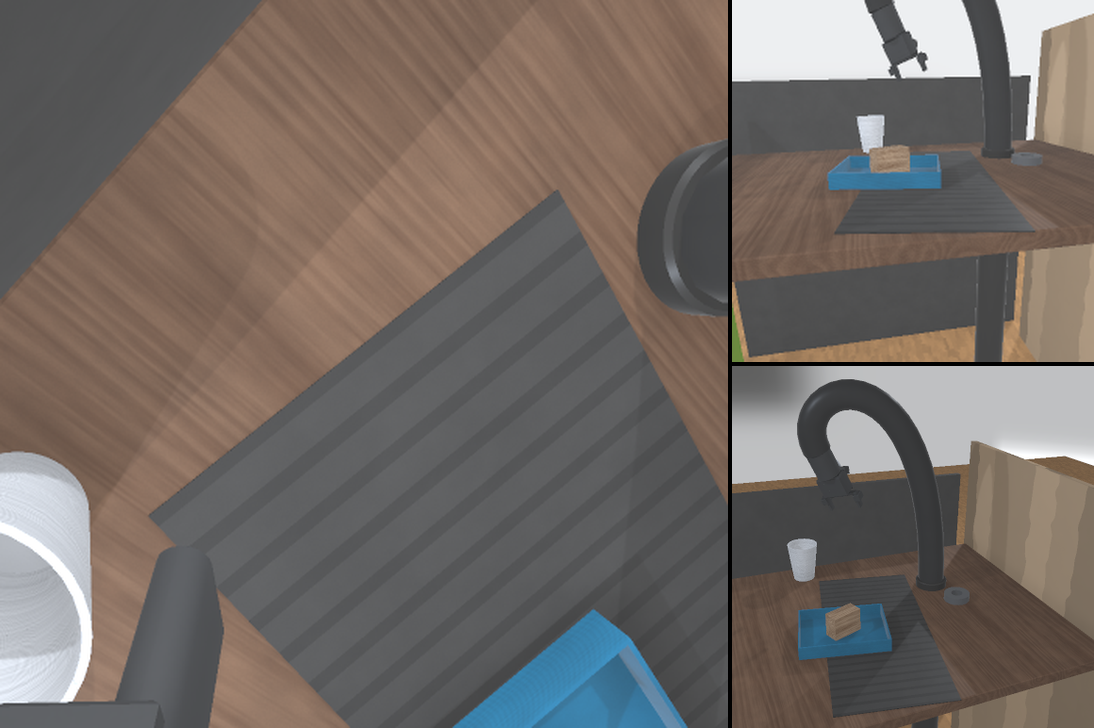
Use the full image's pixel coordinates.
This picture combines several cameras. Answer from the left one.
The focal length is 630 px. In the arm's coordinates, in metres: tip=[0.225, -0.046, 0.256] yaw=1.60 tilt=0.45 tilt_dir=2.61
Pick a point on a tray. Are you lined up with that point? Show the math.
Tray: pixel (589, 725)
Going straight down, the gripper lands at: (274, 370)
Gap right in the picture ≈ 0.186 m
Gap up in the picture ≈ -0.233 m
Picture right, in the arm's axes = (cos(yaw), sin(yaw)) = (cos(1.60), sin(1.60)) = (-0.029, 1.000)
Picture up, in the arm's axes = (-sin(yaw), cos(yaw)) = (-1.000, -0.029)
Move = gap right × picture right + gap up × picture up = 0.186 × (-0.029, 1.000) + (-0.233) × (-1.000, -0.029) = (0.228, 0.193) m
Target = tip + move = (0.225, -0.046) + (0.228, 0.193) = (0.453, 0.147) m
Length of the move = √(0.228² + 0.193²) = 0.299 m
Lined up (within 0.02 m)? 0.299 ≥ 0.02, so no
